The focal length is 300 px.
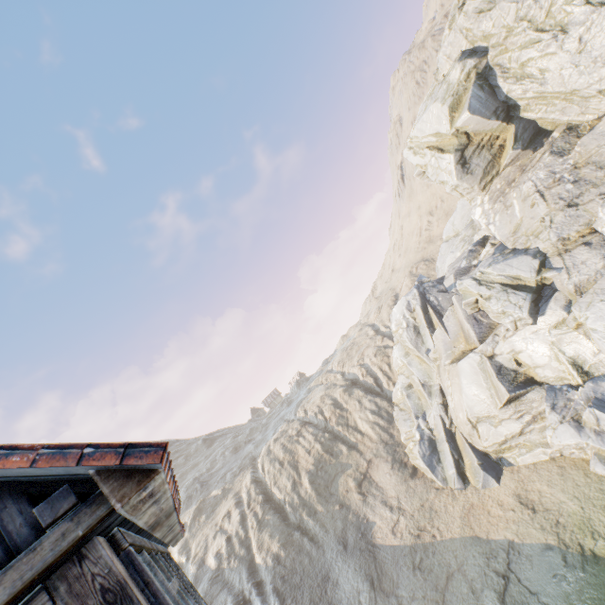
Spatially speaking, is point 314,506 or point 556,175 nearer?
point 556,175

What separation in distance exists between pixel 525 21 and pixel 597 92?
5.98 meters

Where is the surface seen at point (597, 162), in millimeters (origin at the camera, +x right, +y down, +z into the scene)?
(16876, -8020, 17281)

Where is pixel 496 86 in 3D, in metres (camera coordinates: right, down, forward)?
(13.34, -14.83, 20.77)

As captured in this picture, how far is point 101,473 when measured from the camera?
150cm

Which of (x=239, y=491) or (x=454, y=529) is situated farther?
(x=239, y=491)

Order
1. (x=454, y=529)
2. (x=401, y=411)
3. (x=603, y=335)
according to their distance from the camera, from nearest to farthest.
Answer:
(x=603, y=335) < (x=454, y=529) < (x=401, y=411)

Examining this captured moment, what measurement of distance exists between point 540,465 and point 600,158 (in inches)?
690

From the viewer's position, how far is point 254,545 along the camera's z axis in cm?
2736

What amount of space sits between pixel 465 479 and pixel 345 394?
19.1m

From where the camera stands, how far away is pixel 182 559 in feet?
112

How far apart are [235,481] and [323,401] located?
17.3 m

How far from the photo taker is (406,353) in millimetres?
29250

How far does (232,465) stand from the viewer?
50562 millimetres

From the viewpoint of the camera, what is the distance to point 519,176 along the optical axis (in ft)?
71.7

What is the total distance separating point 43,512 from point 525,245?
994 inches

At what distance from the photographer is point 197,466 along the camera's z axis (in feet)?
220

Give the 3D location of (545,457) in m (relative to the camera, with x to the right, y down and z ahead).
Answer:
(13.29, 8.44, 16.52)

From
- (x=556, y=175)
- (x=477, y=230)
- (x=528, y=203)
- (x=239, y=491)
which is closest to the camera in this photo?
(x=556, y=175)

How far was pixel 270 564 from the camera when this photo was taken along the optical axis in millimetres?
24109

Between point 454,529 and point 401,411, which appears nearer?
point 454,529

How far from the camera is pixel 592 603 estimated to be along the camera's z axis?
1109 centimetres

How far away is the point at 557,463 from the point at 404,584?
431 inches
